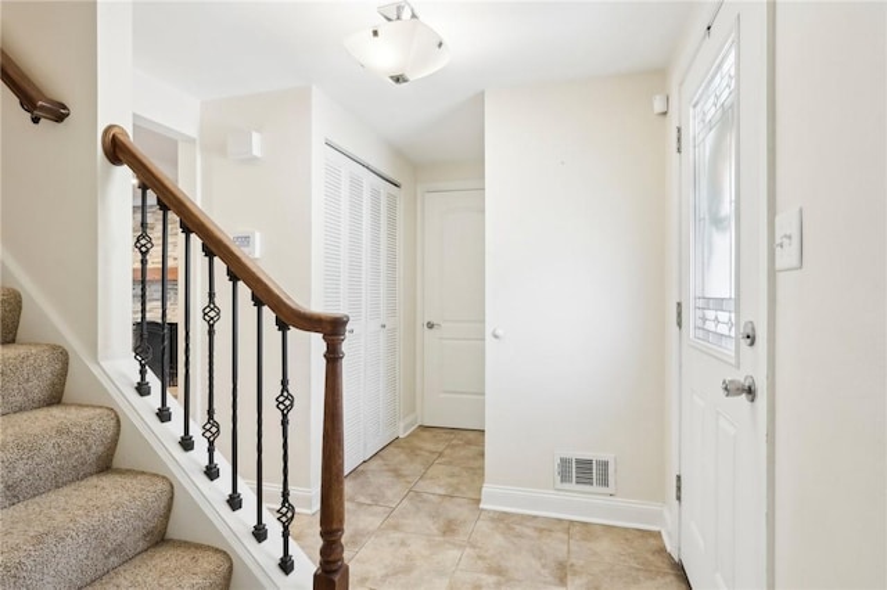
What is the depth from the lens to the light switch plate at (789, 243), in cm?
100.7
